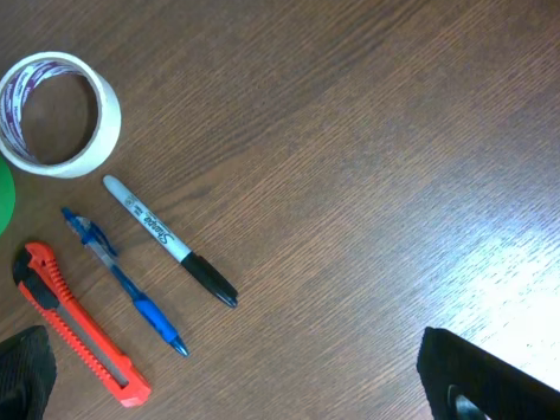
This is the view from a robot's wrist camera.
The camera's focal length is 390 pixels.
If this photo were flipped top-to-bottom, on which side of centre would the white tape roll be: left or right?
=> Left.
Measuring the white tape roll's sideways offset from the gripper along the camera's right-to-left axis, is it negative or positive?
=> Positive.
